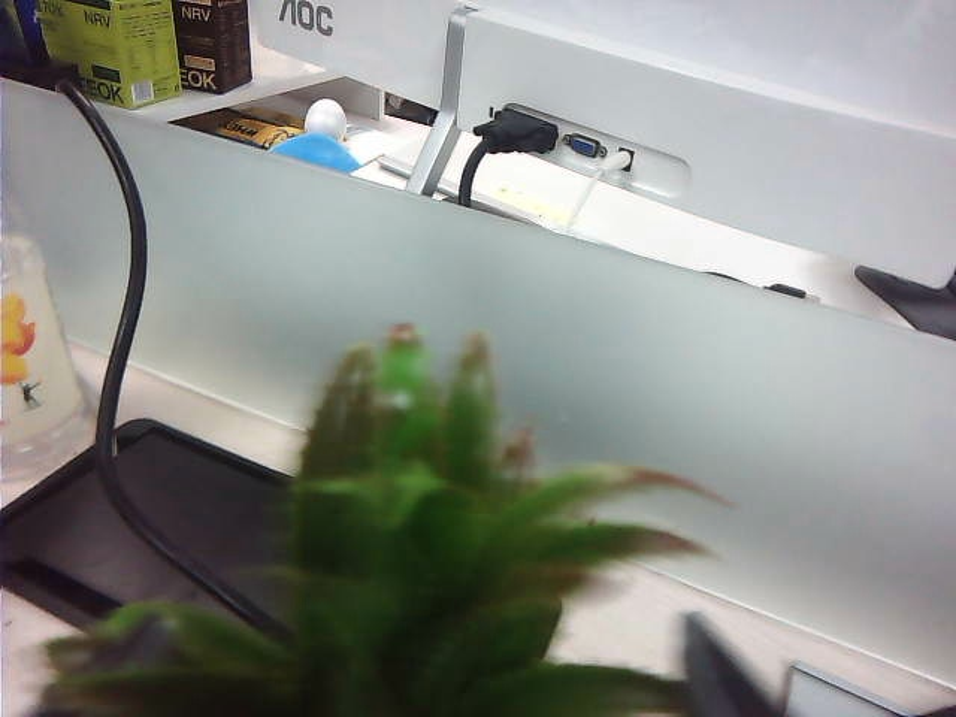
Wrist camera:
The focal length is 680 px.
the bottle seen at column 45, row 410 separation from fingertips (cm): 32.0
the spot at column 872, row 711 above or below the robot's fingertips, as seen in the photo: below
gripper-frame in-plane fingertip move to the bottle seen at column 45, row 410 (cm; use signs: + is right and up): -21.3, -11.7
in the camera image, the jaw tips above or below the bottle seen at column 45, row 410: below
